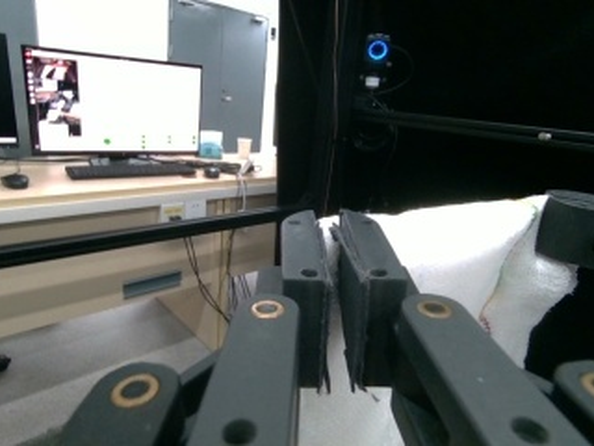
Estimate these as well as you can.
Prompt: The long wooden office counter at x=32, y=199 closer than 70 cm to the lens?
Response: no

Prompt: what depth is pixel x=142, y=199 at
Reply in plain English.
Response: I'd say 126 cm.

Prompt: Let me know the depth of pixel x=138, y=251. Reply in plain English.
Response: I'd estimate 134 cm.

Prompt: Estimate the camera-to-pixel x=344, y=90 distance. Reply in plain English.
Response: Its depth is about 126 cm.

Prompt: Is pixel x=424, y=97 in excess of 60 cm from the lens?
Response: yes

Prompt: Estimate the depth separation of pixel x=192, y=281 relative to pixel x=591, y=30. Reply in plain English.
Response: It's 63 cm deeper.

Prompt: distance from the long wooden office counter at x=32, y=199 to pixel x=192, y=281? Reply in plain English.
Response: It's about 62 cm.

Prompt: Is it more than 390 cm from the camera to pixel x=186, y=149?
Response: no

